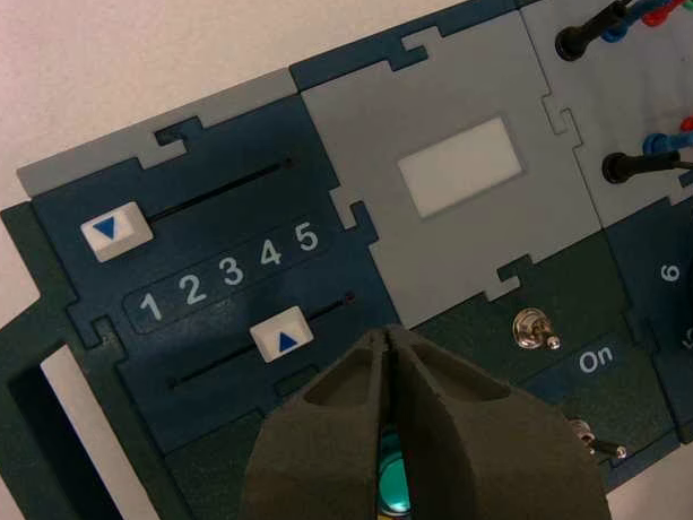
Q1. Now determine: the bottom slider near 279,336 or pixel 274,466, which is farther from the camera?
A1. bottom slider near 279,336

